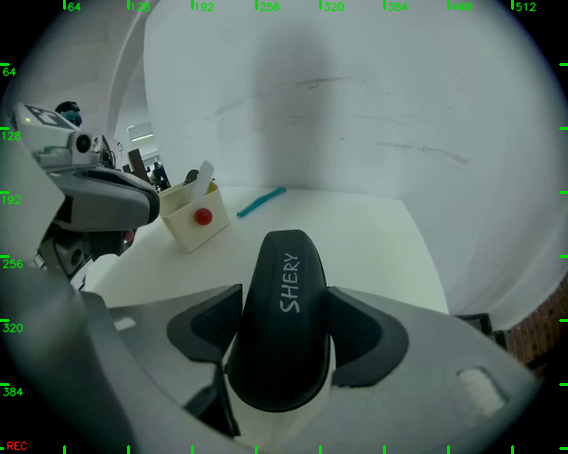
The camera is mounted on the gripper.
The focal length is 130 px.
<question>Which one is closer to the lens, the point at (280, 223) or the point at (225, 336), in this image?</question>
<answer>point at (225, 336)</answer>
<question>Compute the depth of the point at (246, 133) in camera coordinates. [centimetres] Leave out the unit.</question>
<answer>35.5</answer>
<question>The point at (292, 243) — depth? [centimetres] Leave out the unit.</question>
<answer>13.1</answer>
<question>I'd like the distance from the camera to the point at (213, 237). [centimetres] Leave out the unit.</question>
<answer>25.2</answer>
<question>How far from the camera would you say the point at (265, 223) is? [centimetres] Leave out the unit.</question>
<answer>27.2</answer>
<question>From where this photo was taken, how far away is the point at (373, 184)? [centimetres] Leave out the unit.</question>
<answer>30.5</answer>
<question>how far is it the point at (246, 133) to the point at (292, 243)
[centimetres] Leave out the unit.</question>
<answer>39.2</answer>
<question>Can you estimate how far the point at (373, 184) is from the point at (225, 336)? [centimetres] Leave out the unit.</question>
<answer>40.1</answer>
